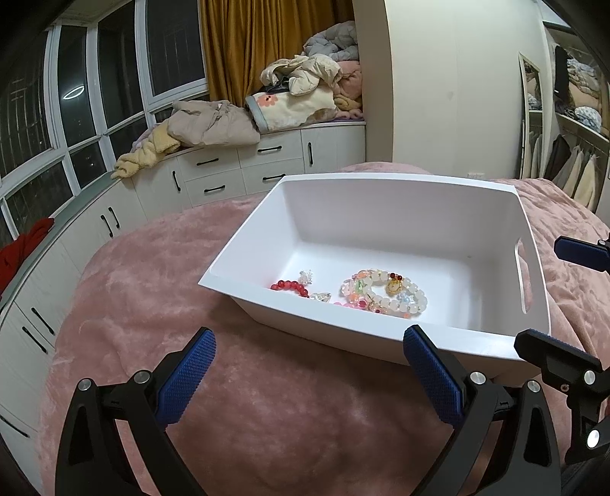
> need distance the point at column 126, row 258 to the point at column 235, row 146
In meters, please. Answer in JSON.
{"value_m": 0.959}
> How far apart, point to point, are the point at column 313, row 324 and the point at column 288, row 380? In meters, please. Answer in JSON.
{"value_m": 0.067}
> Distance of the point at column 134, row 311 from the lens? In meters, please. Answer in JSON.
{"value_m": 0.253}
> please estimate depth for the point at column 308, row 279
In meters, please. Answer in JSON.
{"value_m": 0.299}
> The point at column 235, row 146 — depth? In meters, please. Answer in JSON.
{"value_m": 1.075}
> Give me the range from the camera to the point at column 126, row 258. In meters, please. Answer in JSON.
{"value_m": 0.327}
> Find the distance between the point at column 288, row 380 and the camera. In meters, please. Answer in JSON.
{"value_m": 0.204}
